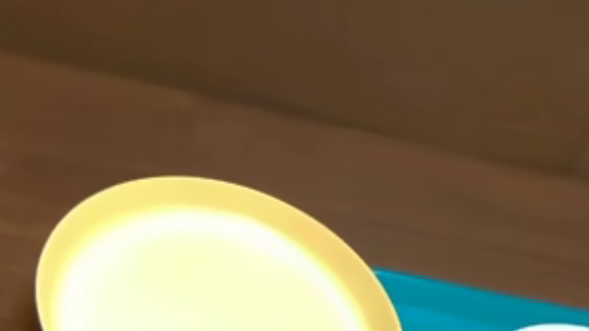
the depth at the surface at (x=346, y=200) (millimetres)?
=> 496
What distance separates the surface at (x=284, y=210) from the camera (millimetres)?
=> 385
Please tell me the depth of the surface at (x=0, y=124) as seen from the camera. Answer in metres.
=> 0.471
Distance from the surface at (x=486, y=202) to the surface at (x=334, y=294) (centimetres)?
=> 23.6
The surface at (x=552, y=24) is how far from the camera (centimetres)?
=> 58.2
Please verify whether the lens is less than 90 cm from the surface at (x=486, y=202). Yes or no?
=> Yes
